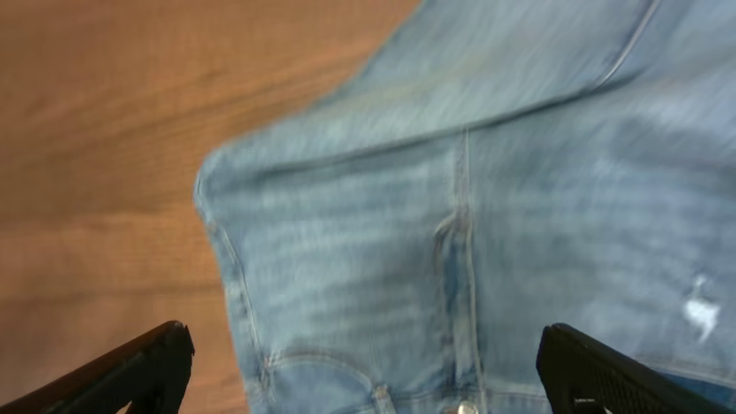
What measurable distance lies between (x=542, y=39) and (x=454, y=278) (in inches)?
8.37

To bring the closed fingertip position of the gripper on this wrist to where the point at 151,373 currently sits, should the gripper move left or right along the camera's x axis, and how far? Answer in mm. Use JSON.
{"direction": "left", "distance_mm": 45}

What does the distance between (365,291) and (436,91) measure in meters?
0.184

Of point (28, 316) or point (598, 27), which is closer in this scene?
point (598, 27)

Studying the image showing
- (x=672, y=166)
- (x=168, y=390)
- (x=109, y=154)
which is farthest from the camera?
(x=109, y=154)

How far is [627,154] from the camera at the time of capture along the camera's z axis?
0.299 meters

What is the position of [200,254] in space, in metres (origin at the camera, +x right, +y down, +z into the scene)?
(-0.153, 0.046, 0.347)

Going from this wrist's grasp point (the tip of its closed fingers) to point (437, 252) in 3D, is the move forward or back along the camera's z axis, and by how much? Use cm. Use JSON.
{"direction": "forward", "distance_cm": 22.5}

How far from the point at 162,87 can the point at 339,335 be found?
0.284m

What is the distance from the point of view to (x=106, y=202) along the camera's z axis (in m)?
0.359

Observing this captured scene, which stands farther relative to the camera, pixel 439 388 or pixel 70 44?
pixel 70 44

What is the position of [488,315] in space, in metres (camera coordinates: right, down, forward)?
(0.104, 0.093, 0.315)

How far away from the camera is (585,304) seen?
0.997ft

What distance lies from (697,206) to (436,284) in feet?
0.683

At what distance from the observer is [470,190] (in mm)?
316

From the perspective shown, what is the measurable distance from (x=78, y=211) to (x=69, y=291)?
80mm

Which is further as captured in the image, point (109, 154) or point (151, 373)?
point (109, 154)

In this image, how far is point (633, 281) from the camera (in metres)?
0.298

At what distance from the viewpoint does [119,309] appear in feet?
1.173

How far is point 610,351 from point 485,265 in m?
0.247

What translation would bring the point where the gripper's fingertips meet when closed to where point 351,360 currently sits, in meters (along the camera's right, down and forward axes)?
(-0.012, 0.103, 0.235)

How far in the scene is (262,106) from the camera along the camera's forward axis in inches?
13.34

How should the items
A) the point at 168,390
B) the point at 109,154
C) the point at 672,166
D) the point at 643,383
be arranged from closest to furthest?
the point at 643,383
the point at 168,390
the point at 672,166
the point at 109,154

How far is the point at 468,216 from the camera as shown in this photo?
0.316 metres

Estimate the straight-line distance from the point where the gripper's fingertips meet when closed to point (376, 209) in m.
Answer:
0.234

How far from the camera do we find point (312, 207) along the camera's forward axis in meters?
0.333

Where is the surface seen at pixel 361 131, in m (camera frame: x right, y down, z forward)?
(-0.003, -0.065, 0.327)
